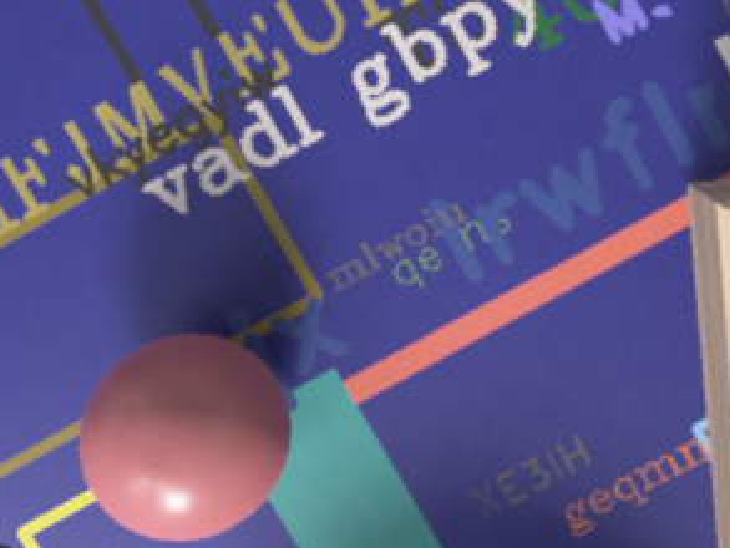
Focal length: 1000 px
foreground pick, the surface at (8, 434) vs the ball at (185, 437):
ball at (185, 437)
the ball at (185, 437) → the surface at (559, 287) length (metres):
0.08
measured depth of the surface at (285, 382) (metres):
0.23
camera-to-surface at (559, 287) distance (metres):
0.21
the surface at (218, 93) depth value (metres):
0.21
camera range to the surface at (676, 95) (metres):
0.20
